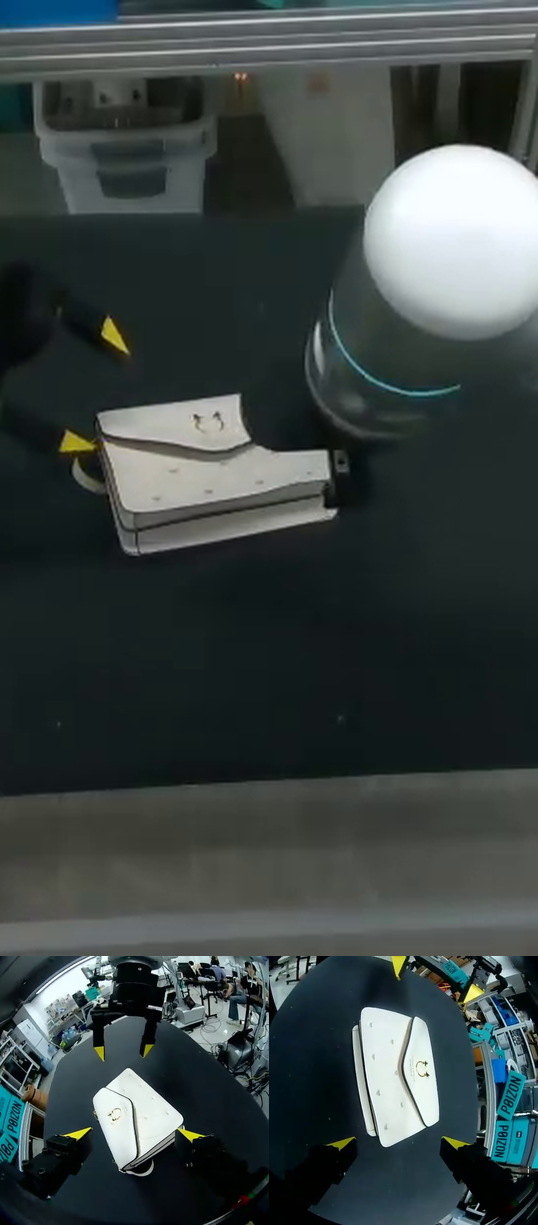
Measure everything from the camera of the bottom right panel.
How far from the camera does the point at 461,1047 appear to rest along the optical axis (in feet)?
1.34

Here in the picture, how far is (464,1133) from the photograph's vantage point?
0.36 m

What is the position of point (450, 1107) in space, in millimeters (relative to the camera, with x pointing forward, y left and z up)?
(316, -133, -48)

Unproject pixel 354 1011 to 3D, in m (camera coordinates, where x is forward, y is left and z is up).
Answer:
(0.189, 0.098, 0.164)

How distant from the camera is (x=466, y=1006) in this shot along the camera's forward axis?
2323 mm

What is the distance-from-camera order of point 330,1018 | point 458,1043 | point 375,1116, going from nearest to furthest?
1. point 375,1116
2. point 330,1018
3. point 458,1043

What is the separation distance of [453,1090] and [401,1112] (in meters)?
0.23

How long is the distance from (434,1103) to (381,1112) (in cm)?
10.1

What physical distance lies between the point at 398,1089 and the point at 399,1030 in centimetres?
9.0

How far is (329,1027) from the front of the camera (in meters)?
0.16

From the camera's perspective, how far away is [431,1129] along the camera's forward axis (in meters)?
0.27

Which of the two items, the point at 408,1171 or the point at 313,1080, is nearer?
the point at 313,1080

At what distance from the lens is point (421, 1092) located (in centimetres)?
18.4

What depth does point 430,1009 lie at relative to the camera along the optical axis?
331 millimetres

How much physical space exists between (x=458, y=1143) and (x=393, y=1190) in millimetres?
221

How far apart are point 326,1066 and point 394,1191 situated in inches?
11.50

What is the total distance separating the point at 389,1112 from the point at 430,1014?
34.7 cm

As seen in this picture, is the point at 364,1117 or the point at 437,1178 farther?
the point at 437,1178

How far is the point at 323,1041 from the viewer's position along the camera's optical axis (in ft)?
0.51

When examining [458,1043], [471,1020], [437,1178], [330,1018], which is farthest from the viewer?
[471,1020]

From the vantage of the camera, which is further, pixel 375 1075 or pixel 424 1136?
pixel 424 1136

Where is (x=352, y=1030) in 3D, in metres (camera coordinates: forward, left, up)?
(0.185, 0.093, 0.113)

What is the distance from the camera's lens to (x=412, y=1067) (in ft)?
0.57
